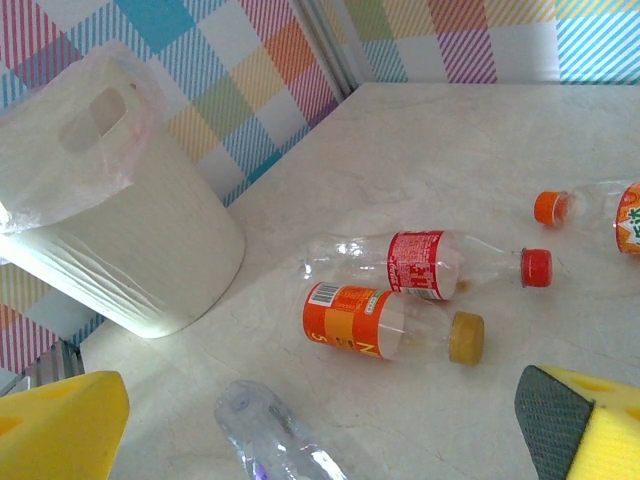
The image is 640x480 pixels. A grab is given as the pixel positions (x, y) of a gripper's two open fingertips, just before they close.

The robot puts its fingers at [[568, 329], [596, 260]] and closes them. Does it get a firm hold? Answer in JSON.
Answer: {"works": false, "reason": "misses"}

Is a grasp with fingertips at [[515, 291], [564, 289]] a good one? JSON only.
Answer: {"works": true}

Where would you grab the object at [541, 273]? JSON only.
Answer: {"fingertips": [[510, 270], [573, 294]]}

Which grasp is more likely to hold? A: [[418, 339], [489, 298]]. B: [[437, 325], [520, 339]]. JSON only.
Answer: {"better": "B", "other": "slips"}

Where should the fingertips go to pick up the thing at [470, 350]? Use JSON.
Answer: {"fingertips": [[446, 344], [500, 353]]}

